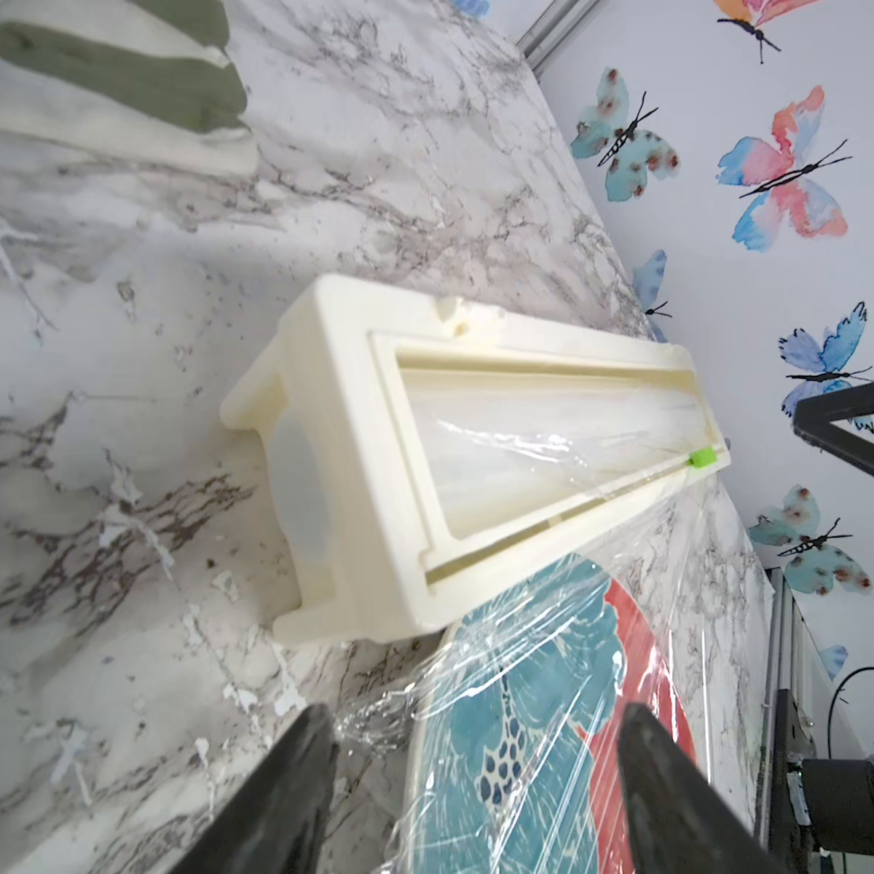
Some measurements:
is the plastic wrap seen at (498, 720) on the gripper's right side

Yes.

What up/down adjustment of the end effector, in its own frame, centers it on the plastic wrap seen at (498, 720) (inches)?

Down 4.1 in.

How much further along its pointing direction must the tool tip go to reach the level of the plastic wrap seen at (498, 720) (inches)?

~2.9 in.

